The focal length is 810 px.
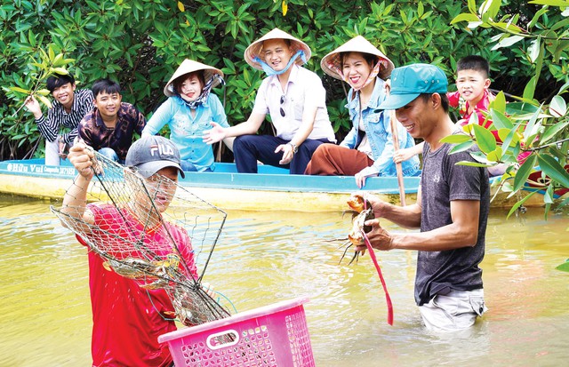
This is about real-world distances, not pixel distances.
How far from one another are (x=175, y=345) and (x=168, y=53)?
736 centimetres

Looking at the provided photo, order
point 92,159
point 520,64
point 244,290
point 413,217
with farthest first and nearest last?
point 520,64, point 244,290, point 413,217, point 92,159

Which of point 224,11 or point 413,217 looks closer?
point 413,217

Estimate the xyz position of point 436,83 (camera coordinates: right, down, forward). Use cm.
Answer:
(63, -42, 338)

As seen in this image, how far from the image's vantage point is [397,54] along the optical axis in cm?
900

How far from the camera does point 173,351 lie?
2.41 meters

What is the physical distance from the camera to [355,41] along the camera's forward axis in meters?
7.39

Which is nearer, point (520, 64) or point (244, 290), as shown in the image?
point (244, 290)

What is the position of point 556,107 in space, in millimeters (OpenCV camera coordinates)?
(783, -217, 2338)

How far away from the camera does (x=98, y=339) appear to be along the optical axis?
299 centimetres

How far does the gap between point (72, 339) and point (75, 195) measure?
1.73 metres

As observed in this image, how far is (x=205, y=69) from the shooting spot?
8492mm

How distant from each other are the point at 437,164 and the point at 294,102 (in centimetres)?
461

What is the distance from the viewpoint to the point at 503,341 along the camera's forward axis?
3703 mm

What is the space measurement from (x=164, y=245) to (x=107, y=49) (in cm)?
727

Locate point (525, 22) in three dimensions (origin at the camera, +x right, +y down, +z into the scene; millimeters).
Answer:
(2924, -1950, 9852)

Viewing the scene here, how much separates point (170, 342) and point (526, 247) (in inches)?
151

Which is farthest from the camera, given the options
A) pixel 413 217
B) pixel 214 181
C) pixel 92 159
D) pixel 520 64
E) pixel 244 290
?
pixel 520 64

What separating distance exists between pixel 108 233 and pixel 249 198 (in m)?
4.93

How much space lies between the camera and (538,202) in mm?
6949

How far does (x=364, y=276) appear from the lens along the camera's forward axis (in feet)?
17.1

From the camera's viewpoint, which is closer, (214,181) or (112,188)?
(112,188)

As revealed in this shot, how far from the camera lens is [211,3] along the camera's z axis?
9.60 m
